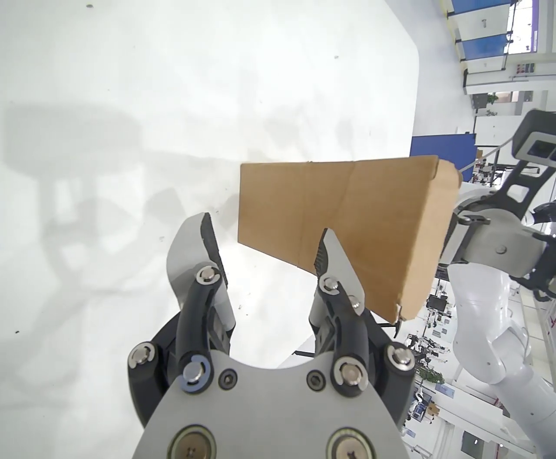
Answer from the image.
Input: Can you tell if the point at <272, 67> is closer to the camera than the point at <340, 335>?
Output: no
Input: Give me the range from the camera to the point at <481, 405>. In cm, please. No need to be exact. Leave out the unit.
Output: 431
Input: depth check: the point at <479, 69> vs the point at <375, 379>, which is farther
Output: point at <479, 69>
Input: How far away does the point at <471, 212> sit from the point where this was shot (cm)? No need to be exact. Leave out the unit.
Output: 21
Input: Depth estimate for the point at <452, 383>, please. In cm, please. No need to be exact. Leave out the unit.
Output: 521
